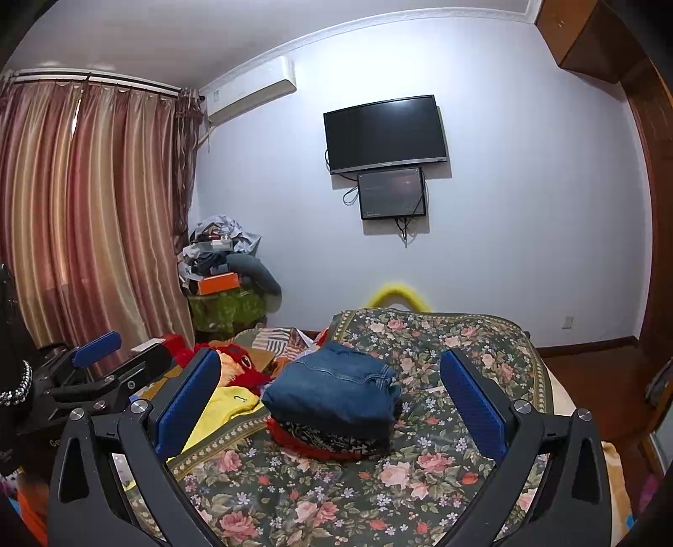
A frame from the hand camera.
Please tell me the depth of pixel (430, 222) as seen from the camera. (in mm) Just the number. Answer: 1431
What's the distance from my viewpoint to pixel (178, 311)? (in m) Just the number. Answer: 1.667
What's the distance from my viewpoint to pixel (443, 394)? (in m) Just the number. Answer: 0.487
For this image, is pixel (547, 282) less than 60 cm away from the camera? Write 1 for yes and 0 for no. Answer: 0
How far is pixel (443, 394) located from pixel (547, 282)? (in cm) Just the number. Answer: 135.5
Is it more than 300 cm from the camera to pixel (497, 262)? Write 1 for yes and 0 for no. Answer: 0
